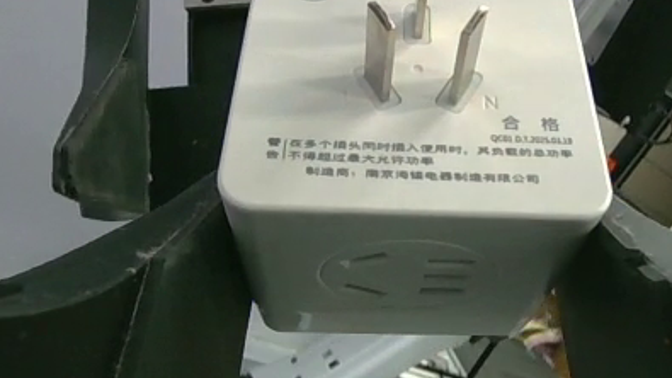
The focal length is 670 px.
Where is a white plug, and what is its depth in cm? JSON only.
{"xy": [412, 171], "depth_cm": 10.1}
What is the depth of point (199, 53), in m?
0.278
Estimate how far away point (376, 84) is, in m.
0.106
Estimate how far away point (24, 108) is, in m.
0.658
